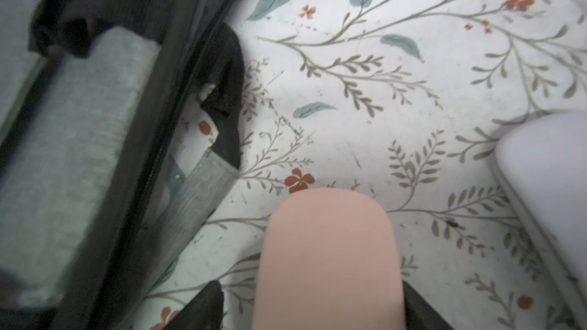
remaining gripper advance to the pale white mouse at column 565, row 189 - 2 cm.
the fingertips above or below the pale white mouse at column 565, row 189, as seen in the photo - Below.
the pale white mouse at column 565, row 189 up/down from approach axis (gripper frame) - Up: 4 cm.
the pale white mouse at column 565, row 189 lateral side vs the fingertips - Right.
